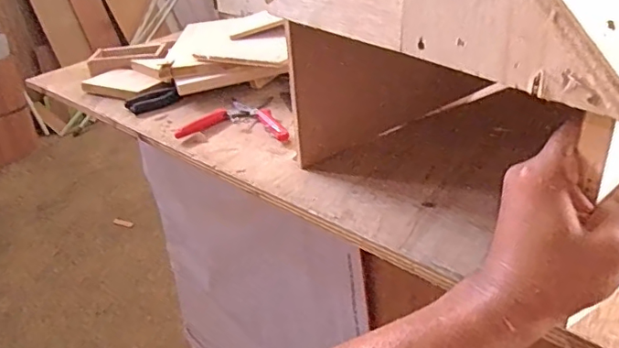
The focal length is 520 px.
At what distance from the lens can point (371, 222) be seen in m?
0.508

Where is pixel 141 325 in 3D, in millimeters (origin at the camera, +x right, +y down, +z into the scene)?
(-439, 392, 1337)

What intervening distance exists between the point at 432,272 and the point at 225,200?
1.669 ft

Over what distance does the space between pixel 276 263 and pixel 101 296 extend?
0.775 meters

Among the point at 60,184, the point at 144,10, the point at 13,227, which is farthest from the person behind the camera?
the point at 144,10

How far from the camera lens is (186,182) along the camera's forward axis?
99.6 centimetres

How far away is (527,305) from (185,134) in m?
0.468

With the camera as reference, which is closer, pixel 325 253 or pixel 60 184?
pixel 325 253

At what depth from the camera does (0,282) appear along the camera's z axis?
1.442 m

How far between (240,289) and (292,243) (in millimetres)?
189

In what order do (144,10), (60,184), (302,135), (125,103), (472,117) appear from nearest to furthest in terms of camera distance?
(302,135) < (472,117) < (125,103) < (60,184) < (144,10)

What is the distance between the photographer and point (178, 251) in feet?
3.669

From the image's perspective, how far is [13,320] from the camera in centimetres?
134.3

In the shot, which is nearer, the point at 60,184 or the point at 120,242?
the point at 120,242

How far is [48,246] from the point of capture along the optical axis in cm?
158.4

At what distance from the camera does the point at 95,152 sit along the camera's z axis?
202.7 centimetres

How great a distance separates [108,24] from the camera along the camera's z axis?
250.4 centimetres

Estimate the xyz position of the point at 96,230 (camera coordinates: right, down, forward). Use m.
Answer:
(-0.724, 0.193, 1.697)

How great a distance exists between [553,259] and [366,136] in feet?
1.047

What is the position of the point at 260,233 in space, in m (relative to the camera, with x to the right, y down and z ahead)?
(-0.086, 0.098, 0.879)

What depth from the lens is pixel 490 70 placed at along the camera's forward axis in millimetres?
341

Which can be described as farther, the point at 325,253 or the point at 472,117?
the point at 325,253

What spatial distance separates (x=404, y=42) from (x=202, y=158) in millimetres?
336
